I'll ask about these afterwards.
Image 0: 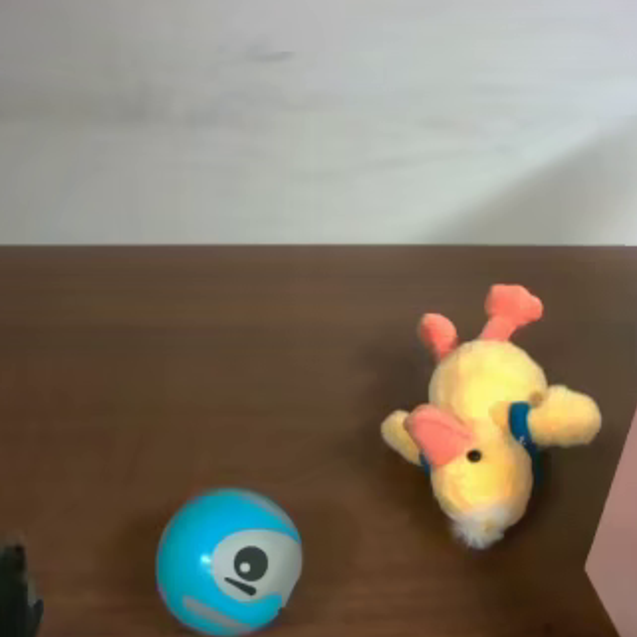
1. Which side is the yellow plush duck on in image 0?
right
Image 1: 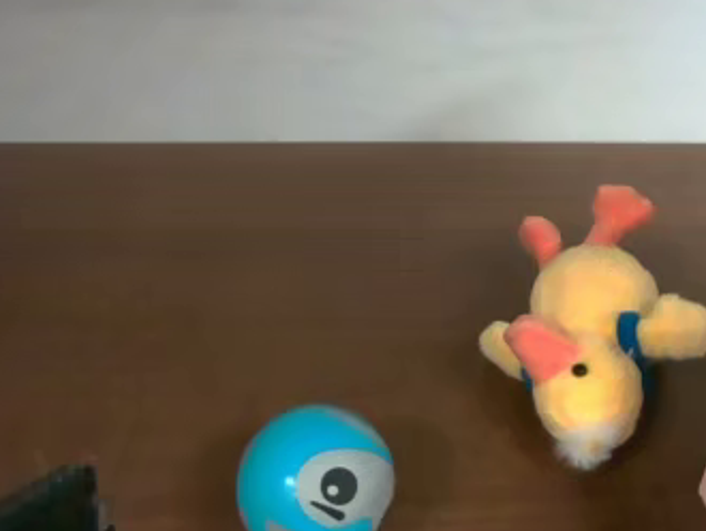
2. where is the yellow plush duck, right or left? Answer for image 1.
right
